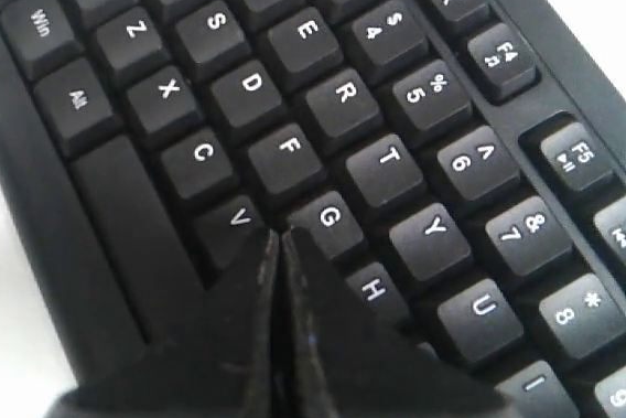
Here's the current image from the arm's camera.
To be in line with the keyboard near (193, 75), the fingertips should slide 2.1 cm to the left.
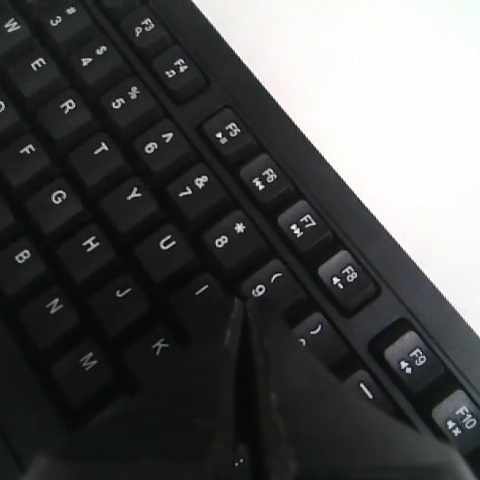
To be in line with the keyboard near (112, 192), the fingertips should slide 3.9 cm to the left.
